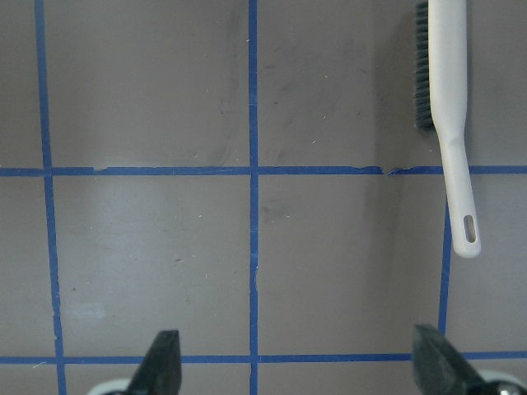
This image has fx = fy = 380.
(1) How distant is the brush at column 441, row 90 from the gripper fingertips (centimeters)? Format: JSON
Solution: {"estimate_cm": 32.7}
